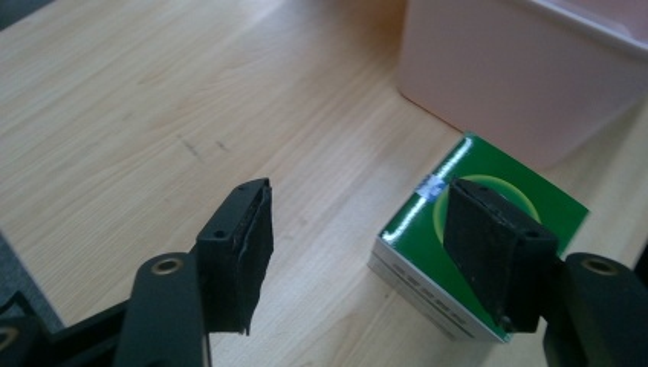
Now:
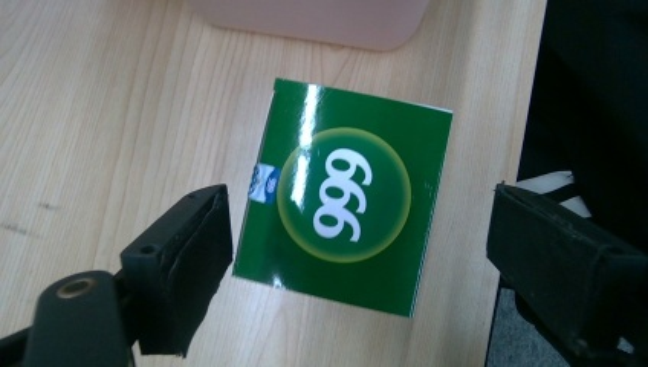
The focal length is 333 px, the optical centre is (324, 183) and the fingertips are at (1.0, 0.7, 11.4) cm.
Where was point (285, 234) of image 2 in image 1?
[429, 222]
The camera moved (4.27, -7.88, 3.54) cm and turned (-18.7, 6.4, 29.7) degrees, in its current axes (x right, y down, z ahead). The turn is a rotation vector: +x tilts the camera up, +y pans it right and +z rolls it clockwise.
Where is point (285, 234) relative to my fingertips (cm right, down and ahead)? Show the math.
Match in image 1: (429, 222)
Lens distortion: small
With the camera's turn undone = (429, 222) rotated by (18.7, -6.4, -29.7) degrees = (371, 68)
Parallax in y = 68 - 234 = -166 px
Pixels from centre = 68 - 183 = -115 px
Depth = (focal length × move down - pixels from centre × move ahead) / parallax = (333 × (-7.88) - (-115) × 3.54) / (-166) = (-2624.04 - (-407.1)) / (-166) = -2216.94 / (-166) = 13.4 cm
Right of the camera = (x - centre x) × depth / focal length = (285 - 324) × 13.4 / 333 = -1.6 cm
Down from the camera = (y - centre y) × depth / focal length = (234 - 183) × 13.4 / 333 = 2.1 cm
Offset = (right, down, depth) - fingertips = (-1.6, 2.1, 13.4) - (1.0, 0.7, 11.4) = (-2.6, 1.4, 2.0) cm
Between the fingers? no
